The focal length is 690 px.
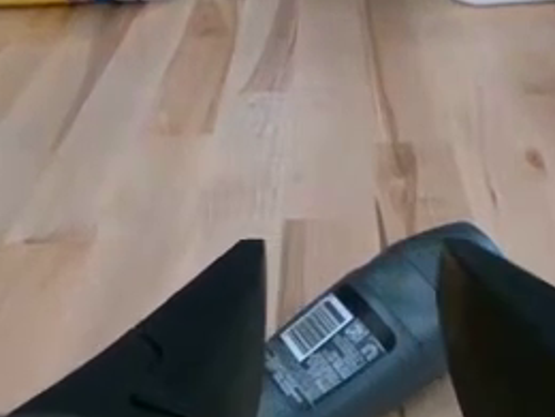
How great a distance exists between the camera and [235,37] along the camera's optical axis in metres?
0.50

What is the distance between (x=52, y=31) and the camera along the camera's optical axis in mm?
541

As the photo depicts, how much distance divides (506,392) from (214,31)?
0.47 meters

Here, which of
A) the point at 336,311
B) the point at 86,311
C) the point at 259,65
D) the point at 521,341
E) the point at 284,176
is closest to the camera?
the point at 521,341

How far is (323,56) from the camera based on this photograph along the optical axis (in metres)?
0.47

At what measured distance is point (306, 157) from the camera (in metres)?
0.37

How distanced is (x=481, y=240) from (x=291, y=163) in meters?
0.14

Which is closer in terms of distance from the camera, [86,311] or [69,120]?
[86,311]

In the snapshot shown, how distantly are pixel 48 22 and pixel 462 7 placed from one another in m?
0.33

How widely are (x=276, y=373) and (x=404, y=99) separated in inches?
9.23

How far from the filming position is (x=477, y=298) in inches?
3.52

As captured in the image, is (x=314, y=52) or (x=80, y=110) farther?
(x=314, y=52)

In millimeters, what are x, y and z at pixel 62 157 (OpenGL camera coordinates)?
(-118, 29, -387)

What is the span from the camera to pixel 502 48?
0.46 meters

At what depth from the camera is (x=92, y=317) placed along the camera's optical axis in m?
0.29

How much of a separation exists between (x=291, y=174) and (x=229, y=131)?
0.06 metres

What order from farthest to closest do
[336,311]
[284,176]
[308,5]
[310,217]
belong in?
[308,5] > [284,176] > [310,217] > [336,311]

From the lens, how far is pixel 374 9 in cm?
52.9

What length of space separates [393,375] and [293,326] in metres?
0.04

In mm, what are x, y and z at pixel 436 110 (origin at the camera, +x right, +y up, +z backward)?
(93, 57, -399)

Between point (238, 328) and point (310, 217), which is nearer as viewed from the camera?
point (238, 328)

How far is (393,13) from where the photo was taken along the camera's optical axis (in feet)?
1.70

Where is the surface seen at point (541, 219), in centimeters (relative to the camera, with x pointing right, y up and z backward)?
(12.0, -0.5, -31.3)
